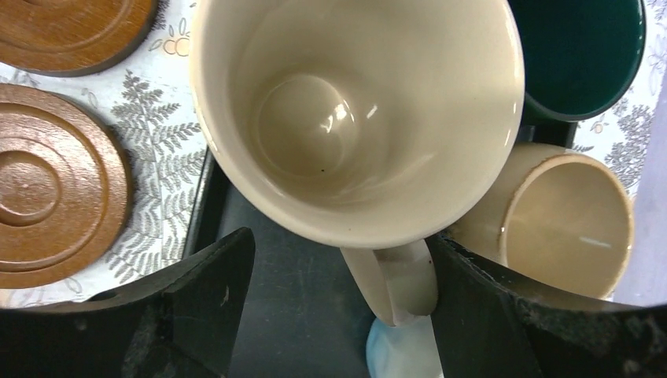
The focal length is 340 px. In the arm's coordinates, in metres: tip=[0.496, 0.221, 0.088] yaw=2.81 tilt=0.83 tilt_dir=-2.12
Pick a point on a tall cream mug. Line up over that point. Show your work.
Tall cream mug: at (550, 224)
Where the gripper would land: (334, 234)
Gap right in the image ≈ 0.150 m
Gap up in the image ≈ -0.006 m, ignoring height (the point only appears above the landing spot because of the viewpoint)
Image right, in the arm's axes = (cos(yaw), sin(yaw)) = (cos(2.81), sin(2.81)) = (-0.946, 0.326)
Image up, in the arm's axes = (-sin(yaw), cos(yaw)) = (-0.326, -0.946)
Move = gap right · image right + gap up · image up = 0.150 · (-0.946, 0.326) + (-0.006) · (-0.326, -0.946) = (-0.140, 0.055) m
Goal = tip + move = (0.496, 0.221) + (-0.140, 0.055) = (0.356, 0.276) m
Length of the move = √((-0.140)² + 0.055²) = 0.150 m
Lined up already (within 0.02 m)? 0.150 ≥ 0.02, so no
